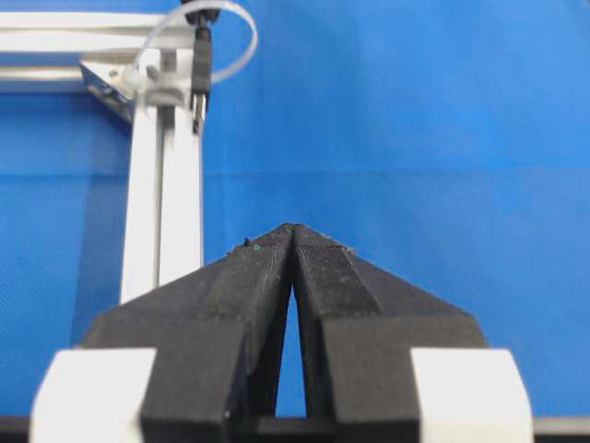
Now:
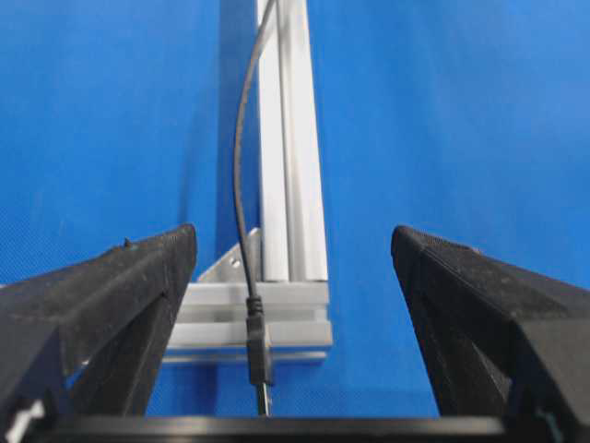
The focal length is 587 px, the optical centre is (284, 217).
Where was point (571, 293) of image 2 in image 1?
on the gripper
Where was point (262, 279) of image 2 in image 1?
out of view
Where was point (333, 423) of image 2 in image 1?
on the gripper
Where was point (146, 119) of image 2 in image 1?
out of view
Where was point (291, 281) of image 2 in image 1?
out of view
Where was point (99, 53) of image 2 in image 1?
out of view
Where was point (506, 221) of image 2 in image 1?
out of view
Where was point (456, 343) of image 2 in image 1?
on the gripper
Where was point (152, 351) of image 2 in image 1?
on the gripper
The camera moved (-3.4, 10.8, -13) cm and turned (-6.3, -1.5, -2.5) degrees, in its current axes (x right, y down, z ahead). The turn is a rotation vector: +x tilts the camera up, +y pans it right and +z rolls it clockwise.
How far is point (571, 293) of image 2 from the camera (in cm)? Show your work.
In image 1: it moves with the camera, so can't triangulate
Depth ≈ 9.3 cm
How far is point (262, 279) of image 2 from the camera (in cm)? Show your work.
In image 1: out of view, so can't triangulate
Depth ≈ 28.0 cm
